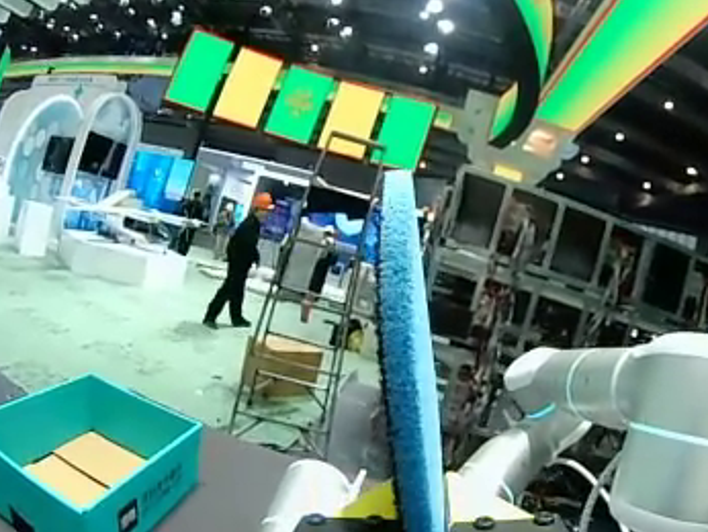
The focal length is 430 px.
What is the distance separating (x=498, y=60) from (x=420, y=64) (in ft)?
4.623

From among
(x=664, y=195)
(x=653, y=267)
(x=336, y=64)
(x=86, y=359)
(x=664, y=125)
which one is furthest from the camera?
(x=336, y=64)

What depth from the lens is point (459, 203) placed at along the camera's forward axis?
2251mm

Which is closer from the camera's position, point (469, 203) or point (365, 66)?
point (469, 203)

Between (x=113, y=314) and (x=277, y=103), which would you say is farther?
(x=277, y=103)

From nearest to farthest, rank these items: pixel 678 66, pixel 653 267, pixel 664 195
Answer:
pixel 653 267 < pixel 678 66 < pixel 664 195

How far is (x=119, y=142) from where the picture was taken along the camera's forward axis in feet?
17.366

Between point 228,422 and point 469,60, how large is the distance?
5.946m

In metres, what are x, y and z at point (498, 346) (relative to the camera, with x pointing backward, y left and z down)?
(-2.256, -0.786, 0.441)

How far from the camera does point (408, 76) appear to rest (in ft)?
22.684

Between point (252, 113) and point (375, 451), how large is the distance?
19.788 feet

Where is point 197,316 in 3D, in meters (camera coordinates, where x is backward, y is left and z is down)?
(-4.978, 1.908, 0.546)

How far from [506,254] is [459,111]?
212.56 inches

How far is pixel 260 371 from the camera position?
2954 millimetres

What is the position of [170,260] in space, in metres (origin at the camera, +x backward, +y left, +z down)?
(-5.452, 2.468, -0.125)

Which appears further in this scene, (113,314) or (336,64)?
(336,64)

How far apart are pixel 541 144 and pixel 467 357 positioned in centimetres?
519.6

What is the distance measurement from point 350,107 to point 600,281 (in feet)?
19.046

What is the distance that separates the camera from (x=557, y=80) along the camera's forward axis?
5105mm

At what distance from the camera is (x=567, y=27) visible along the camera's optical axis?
4.600 metres

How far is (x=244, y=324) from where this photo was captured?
16.553ft

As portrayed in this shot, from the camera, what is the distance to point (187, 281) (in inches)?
244.96

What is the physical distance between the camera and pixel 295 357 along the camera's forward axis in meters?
3.146
